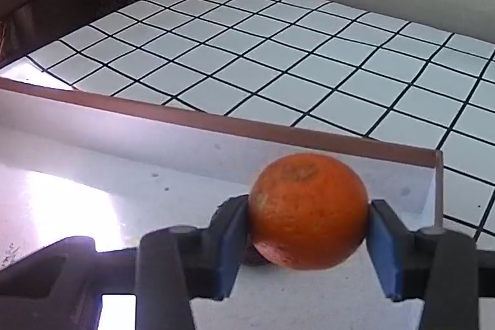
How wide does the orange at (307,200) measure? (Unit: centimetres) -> Best guess: 3.4 centimetres.
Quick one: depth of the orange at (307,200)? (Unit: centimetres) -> About 12.9 centimetres.
